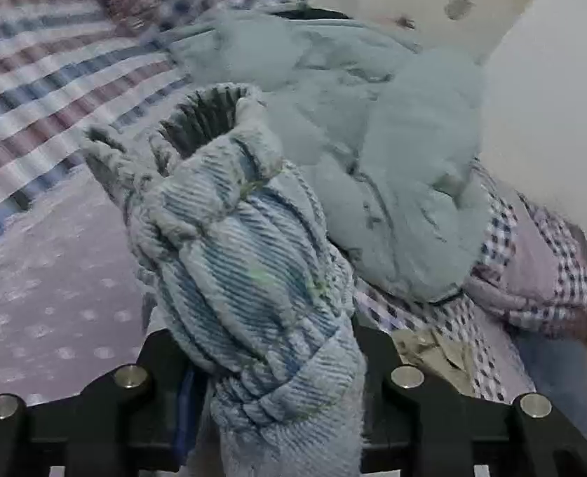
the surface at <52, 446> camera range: 0.065 meters
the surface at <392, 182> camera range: 0.661 meters
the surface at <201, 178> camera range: 0.074 meters
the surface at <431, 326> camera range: 0.776 meters
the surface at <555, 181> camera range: 1.470 meters
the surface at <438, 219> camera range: 0.650 meters
